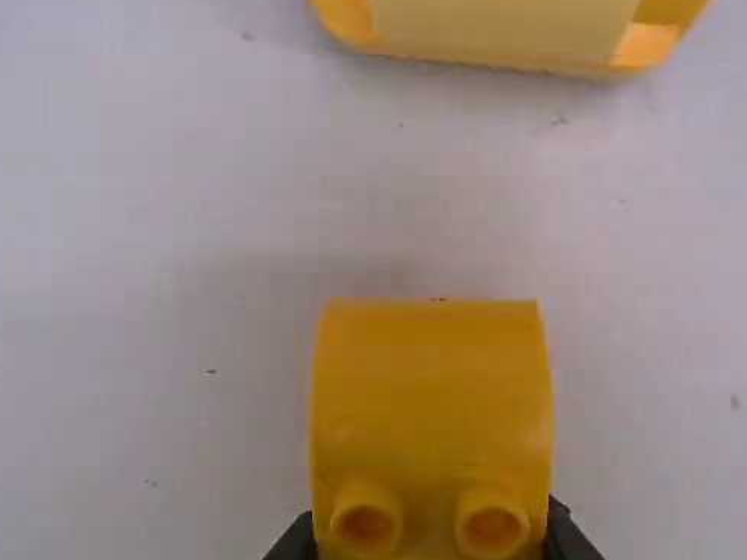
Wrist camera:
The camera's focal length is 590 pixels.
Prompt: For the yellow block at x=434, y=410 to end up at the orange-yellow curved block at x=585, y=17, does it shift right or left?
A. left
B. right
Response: B. right

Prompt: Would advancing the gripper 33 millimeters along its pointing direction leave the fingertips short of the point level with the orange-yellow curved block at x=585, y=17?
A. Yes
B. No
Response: B. No

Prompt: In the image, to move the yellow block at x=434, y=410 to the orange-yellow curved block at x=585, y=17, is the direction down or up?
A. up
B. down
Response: A. up

